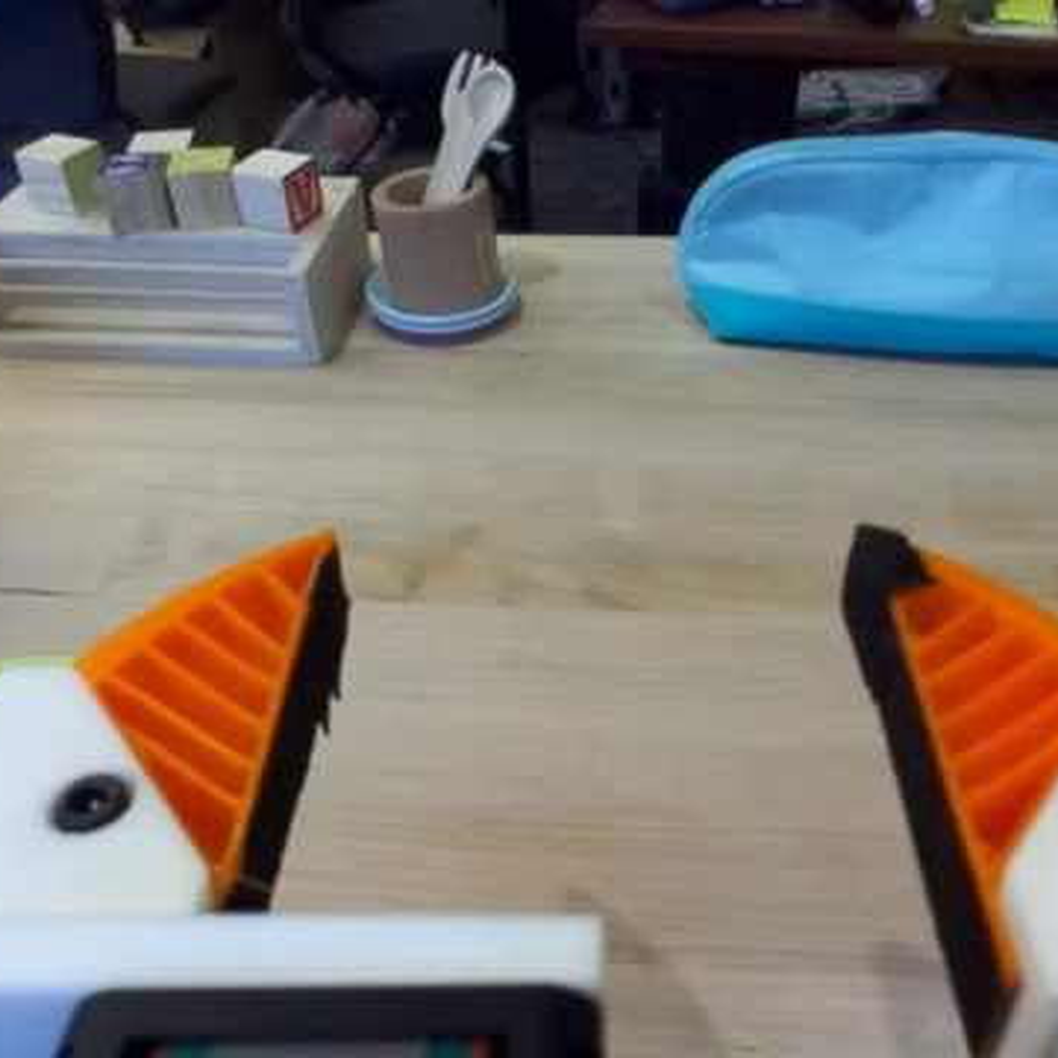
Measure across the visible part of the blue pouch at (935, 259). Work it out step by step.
Real size ≈ 10.1 cm
Endpoints: (931, 354), (941, 134)
Size in pixels = √((941 − 931)² + (354 − 134)²) = 220 px
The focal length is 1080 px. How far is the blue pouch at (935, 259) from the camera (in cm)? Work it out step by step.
Distance from the camera = focal length × real size / size in pixels = 1080 × 10.1 / 220 = 49.6 cm
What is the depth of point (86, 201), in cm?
55.1
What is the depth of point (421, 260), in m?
0.526
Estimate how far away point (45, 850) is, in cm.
11.3
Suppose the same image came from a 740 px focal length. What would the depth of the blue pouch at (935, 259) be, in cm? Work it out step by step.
Distance from the camera = focal length × real size / size in pixels = 740 × 10.1 / 220 = 34.0 cm
